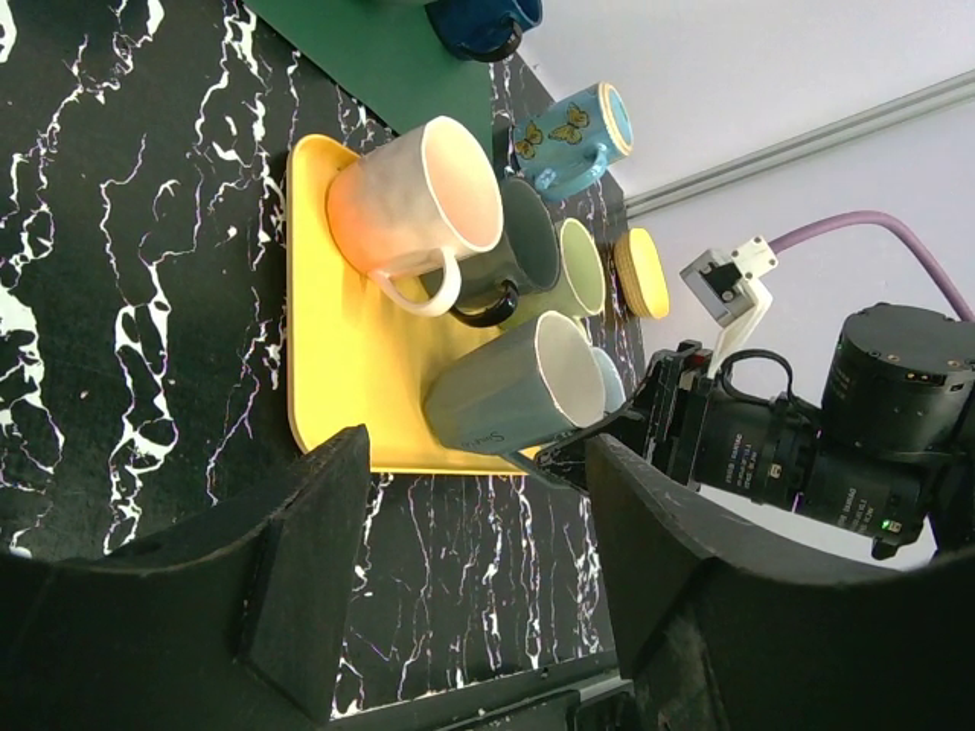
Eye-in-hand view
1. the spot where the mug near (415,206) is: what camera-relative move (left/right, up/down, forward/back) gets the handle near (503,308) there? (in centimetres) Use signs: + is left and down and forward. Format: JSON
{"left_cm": 5.4, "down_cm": -5.4, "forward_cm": -6.4}
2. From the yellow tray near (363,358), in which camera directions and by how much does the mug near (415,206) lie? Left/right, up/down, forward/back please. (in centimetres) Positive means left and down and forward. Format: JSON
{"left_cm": -3.9, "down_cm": -8.9, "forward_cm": -4.3}
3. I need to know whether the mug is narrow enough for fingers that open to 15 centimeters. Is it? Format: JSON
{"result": true}
